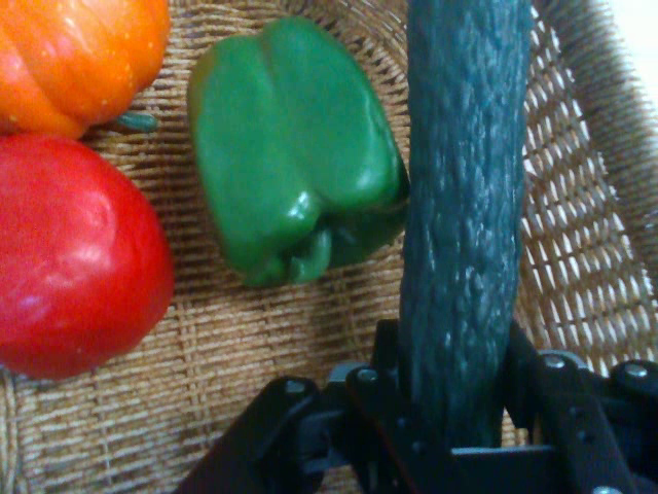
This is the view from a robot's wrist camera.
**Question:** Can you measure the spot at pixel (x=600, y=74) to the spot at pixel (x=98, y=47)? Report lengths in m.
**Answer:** 0.164 meters

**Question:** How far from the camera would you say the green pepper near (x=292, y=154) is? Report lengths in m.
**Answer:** 0.193 meters

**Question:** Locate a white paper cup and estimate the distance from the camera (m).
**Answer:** No white paper cup in view, so I can't say.

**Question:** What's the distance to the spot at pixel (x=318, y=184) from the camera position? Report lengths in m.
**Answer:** 0.190 meters

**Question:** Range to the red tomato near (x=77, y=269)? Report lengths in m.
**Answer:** 0.178 meters

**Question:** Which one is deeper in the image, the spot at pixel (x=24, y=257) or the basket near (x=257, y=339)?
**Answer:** the basket near (x=257, y=339)

